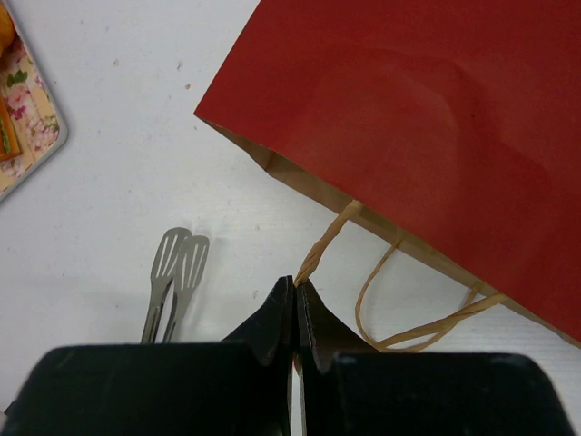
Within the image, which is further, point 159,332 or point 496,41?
point 159,332

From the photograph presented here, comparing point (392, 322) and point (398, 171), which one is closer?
point (398, 171)

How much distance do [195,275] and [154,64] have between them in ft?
0.795

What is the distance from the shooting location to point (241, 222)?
0.360 metres

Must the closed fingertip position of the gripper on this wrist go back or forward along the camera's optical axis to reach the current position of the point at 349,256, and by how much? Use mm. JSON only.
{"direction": "forward", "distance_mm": 177}

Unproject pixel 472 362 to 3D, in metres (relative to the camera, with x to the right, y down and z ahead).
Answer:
(0.016, 0.013, 0.033)

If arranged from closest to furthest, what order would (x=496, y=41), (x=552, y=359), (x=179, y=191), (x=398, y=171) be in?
(x=398, y=171) → (x=496, y=41) → (x=552, y=359) → (x=179, y=191)

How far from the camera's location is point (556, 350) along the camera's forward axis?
27.5 cm

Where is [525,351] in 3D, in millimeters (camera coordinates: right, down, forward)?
(181, 102, 282)

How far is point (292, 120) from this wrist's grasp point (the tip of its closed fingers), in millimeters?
62

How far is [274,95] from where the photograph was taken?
160 mm

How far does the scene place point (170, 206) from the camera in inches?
15.24

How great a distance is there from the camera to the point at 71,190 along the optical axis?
432 millimetres

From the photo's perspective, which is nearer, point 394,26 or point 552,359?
point 394,26

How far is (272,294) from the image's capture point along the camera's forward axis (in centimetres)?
11.8

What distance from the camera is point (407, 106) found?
0.146 meters

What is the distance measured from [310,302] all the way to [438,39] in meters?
0.133

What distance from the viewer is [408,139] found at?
0.467 feet

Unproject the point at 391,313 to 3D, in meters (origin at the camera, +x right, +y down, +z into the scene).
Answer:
(0.083, 0.079, 0.313)

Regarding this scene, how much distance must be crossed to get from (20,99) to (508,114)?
556mm

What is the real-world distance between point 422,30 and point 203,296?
0.308 meters

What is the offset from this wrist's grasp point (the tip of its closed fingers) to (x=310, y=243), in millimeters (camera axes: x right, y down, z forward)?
(14, 1, 188)

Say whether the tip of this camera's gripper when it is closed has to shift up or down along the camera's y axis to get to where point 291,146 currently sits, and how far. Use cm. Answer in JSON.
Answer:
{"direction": "up", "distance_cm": 4.9}

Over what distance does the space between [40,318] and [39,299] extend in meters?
0.024

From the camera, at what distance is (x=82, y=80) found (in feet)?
1.416

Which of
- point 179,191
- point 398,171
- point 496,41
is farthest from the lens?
point 179,191

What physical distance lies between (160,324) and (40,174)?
25.5cm
